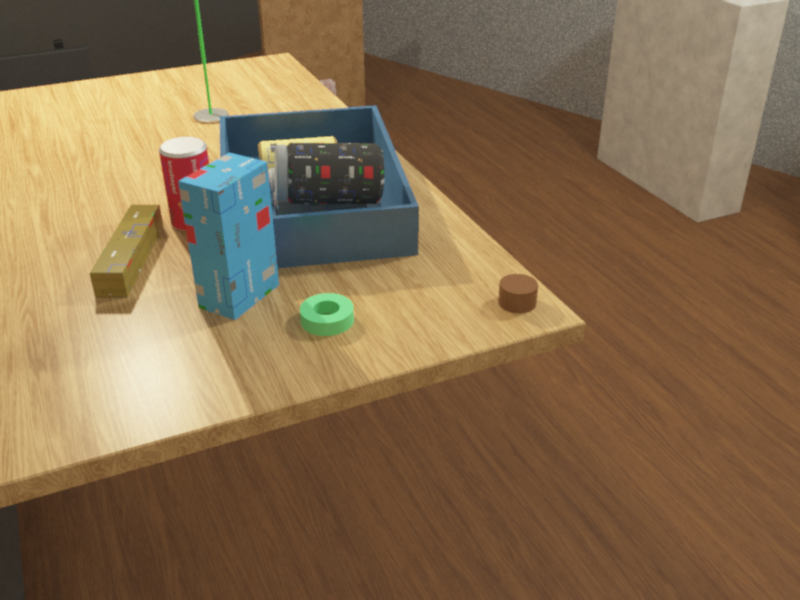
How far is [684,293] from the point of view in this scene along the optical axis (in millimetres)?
2597

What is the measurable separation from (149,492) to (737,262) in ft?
6.251

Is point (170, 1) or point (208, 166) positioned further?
point (170, 1)

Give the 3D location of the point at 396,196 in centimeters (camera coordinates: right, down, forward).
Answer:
(-0.5, -15.3, 127.8)

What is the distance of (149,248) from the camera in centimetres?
119.2

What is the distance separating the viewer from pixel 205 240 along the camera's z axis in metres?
1.011

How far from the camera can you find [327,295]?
1.068 m

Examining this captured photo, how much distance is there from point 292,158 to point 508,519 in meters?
1.037

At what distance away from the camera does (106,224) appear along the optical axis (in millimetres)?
1267

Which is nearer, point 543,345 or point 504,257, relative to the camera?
point 543,345

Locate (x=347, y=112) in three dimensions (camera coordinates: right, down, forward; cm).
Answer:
(-8.8, -31.4, 144.9)

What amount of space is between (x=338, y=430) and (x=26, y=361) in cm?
116.3

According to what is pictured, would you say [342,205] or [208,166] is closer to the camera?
[208,166]

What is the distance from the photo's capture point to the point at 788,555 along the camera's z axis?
176.7cm

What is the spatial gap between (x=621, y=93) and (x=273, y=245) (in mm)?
2416

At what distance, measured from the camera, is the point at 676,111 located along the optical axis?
2.936 metres

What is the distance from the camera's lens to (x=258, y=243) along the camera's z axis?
3.468 feet

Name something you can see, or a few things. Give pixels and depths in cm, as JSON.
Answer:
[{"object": "box", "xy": [127, 251], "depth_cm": 112.6}, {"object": "cap", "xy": [518, 293], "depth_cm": 105.2}]
